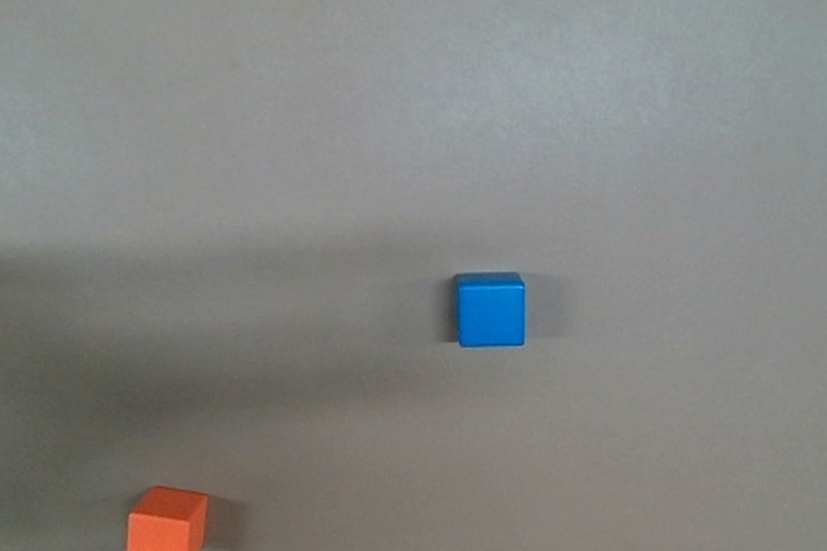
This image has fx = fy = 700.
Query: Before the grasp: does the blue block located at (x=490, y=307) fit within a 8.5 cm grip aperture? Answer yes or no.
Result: Yes
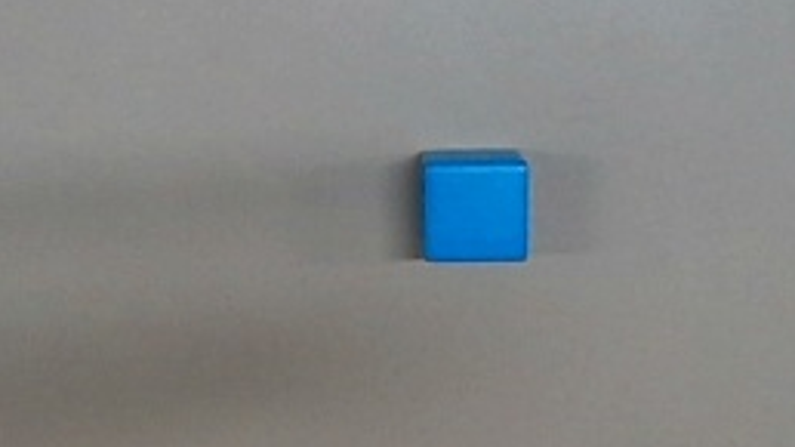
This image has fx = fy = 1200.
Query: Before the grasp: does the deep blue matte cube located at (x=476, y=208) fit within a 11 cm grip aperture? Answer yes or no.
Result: Yes
